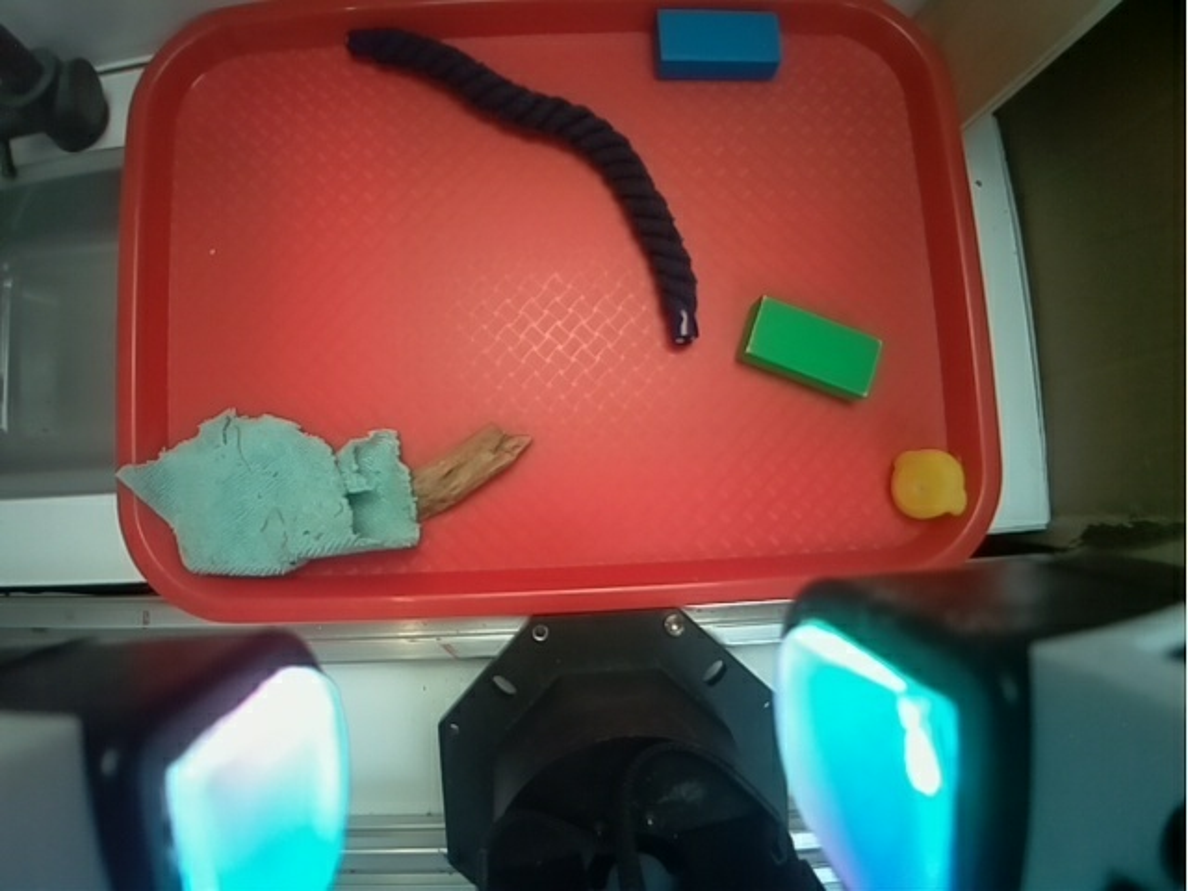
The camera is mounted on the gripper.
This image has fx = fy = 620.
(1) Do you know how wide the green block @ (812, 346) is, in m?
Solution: About 0.035 m.
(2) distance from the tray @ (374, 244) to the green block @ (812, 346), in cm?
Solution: About 22.6 cm.
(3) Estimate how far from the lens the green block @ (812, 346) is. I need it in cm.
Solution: About 30.0 cm.
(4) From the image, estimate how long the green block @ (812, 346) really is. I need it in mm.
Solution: About 68 mm.
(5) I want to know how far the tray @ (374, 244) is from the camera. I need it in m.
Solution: About 0.309 m.
